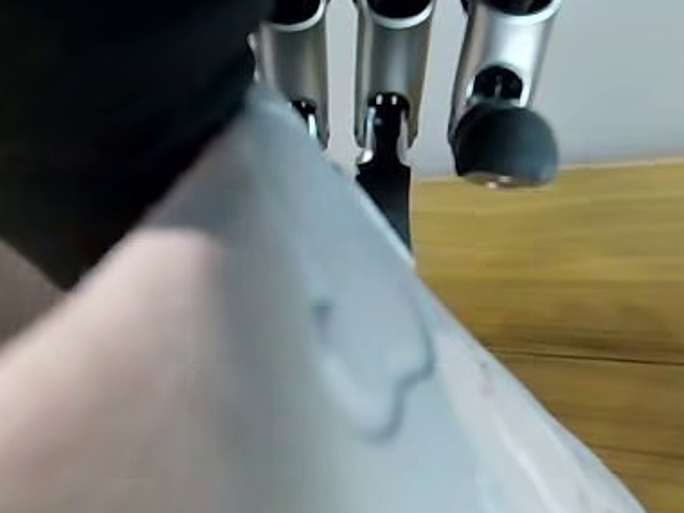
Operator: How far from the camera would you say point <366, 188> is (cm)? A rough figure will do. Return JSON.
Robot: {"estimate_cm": 13}
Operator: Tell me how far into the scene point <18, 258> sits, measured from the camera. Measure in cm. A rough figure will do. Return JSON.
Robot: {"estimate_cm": 8}
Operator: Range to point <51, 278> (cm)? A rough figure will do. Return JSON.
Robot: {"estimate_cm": 7}
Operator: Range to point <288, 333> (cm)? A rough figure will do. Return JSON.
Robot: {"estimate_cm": 6}
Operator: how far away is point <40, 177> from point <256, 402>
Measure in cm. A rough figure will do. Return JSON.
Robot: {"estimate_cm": 3}
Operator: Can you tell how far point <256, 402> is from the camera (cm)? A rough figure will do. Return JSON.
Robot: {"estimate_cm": 6}
